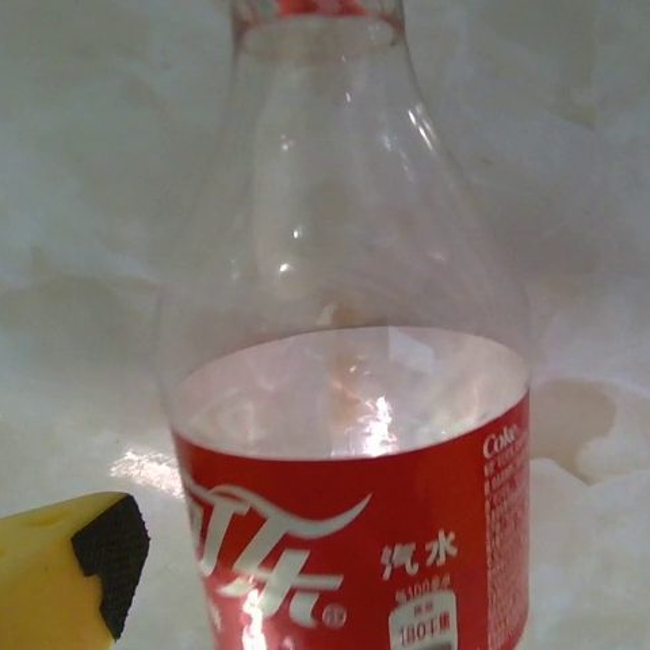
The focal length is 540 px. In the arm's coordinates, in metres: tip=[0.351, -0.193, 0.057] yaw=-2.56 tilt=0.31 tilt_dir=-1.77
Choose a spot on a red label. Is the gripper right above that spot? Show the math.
Red label: at (354, 543)
Where the gripper would land: (404, 523)
Gap right in the image ≈ -0.011 m
Gap up in the image ≈ 0.012 m (measured parallel to the ground, though from here the point appears below the landing spot)
Image right, in the arm's axes = (cos(yaw), sin(yaw)) = (cos(-2.56), sin(-2.56)) = (-0.836, -0.549)
Image up, in the arm's axes = (-sin(yaw), cos(yaw)) = (0.549, -0.836)
Move = gap right * image right + gap up * image up = -0.011 * (-0.836, -0.549) + 0.012 * (0.549, -0.836) = (0.016, -0.004) m
New position = tip + move = (0.351, -0.193) + (0.016, -0.004) = (0.367, -0.197) m
Length of the move = sqrt(0.016^2 + (-0.004)^2) = 0.016 m
Lined up (within 0.02 m)? 0.016 < 0.02, so yes
